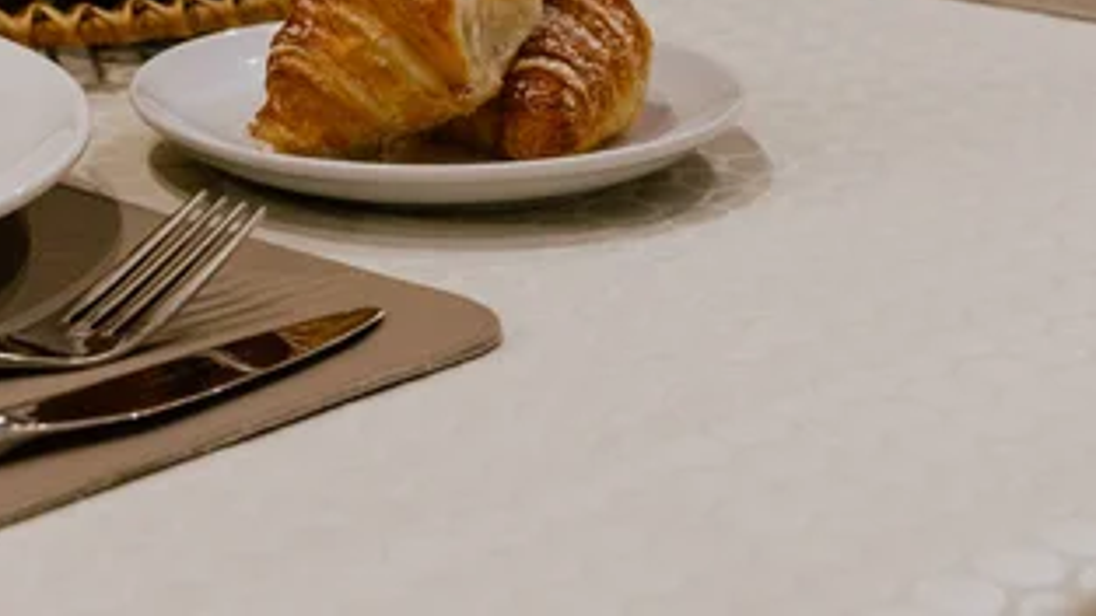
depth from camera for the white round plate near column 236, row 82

48.3 inches

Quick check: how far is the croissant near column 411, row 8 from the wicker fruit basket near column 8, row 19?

7.6 inches

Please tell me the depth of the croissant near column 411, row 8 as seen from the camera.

43.8 inches

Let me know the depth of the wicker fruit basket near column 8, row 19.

50.2 inches

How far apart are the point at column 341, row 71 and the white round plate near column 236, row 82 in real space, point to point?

4.3 inches

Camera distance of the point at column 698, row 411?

39.1 inches

